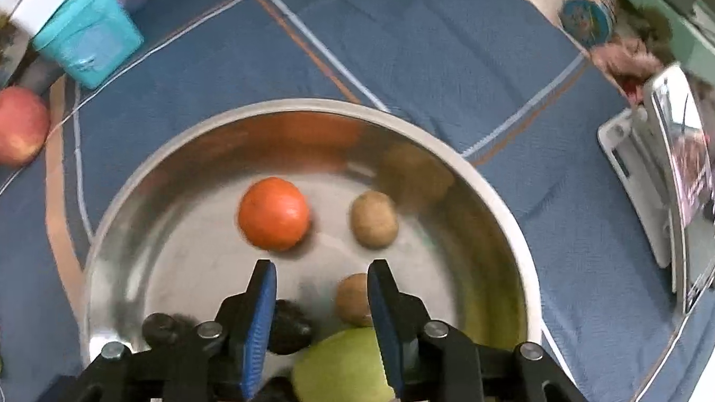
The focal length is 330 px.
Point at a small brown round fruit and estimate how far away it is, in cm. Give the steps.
Location: (374, 224)
Edge pixels: (368, 191), (378, 248)
Apparent size = sqrt((378 - 368)^2 + (248 - 191)^2) = 58 px
Physical size: about 2.8 cm
Depth = focal length * physical size / apparent size = 330 * 2.8 / 58 = 15.9 cm
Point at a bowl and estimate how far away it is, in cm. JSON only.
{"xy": [168, 248], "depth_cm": 17.4}
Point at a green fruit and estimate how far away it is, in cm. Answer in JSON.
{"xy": [339, 377], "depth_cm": 11.2}
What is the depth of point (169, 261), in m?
0.172
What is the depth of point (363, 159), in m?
0.164
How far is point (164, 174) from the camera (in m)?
0.164
